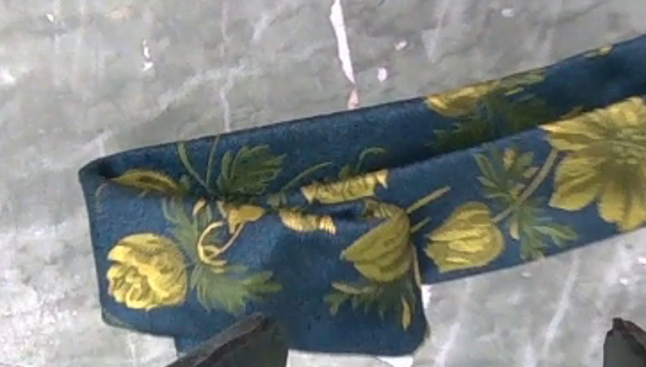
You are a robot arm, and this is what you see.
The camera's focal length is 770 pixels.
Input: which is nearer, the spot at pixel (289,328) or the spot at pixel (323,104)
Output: The spot at pixel (289,328)
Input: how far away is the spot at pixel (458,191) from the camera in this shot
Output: 20 cm
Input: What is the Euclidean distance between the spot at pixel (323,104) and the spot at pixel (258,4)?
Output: 3 cm
